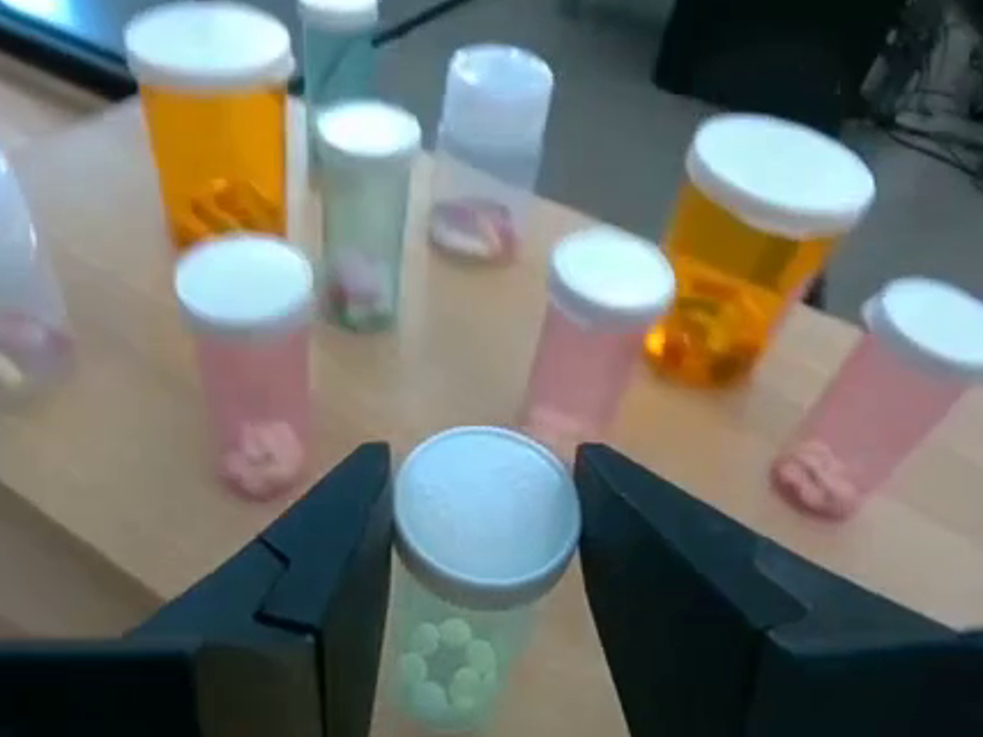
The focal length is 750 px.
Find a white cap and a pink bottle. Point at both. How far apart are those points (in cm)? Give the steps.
White cap: at (774, 169), depth: about 18.6 cm
Pink bottle: at (933, 348), depth: about 15.2 cm
Offset in the image plane: about 4.8 cm
Depth offset = 18.6 - 15.2 = 3.4 cm
Total distance = sqrt(offset in the image plane^2 + depth offset^2) = sqrt(4.8^2 + 3.4^2) = 5.9 cm
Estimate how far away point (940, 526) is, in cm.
19.9
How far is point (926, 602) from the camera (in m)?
0.183
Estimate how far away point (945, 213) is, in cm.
215.2
